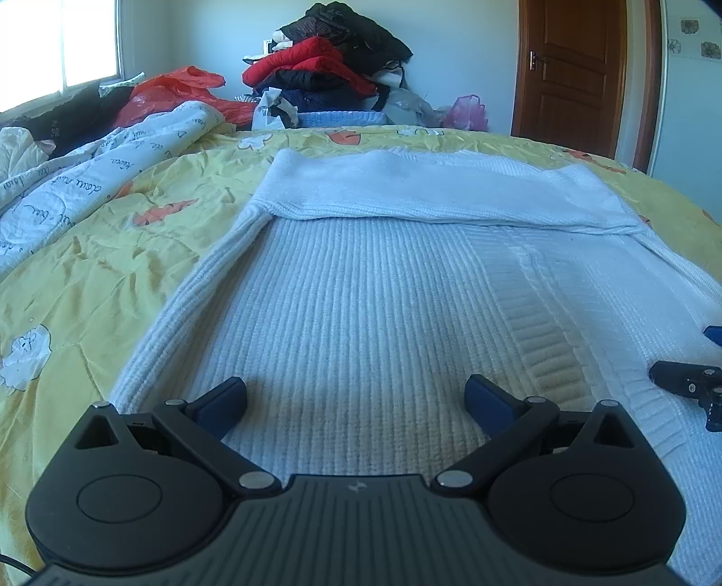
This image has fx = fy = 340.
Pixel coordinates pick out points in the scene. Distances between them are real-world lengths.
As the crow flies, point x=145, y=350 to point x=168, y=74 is 101.1 cm.
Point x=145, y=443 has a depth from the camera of 7.8 cm.
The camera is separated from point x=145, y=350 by 13.4 cm.
